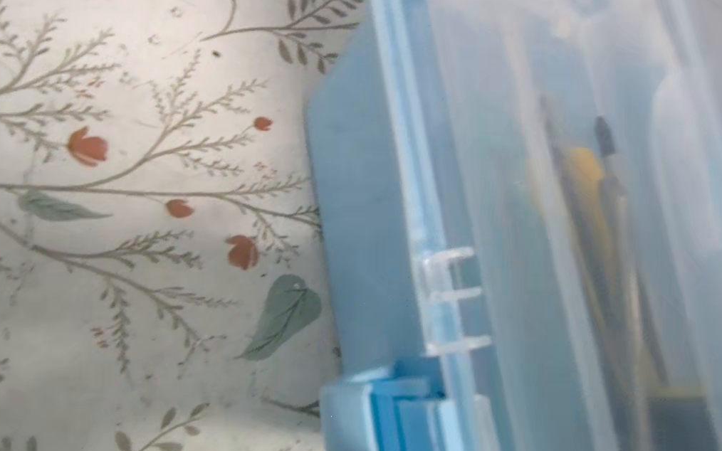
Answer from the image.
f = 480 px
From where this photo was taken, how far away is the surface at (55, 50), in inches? 6.0 inches.
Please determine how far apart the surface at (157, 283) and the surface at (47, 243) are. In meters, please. That's roughly 0.032 meters.
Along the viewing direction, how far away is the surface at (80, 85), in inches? 6.1 inches from the camera.
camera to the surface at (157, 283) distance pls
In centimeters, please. That's 15.1 centimeters.
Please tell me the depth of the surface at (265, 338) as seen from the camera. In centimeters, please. I'd estimate 16.2 centimeters.
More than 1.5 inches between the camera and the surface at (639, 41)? Yes
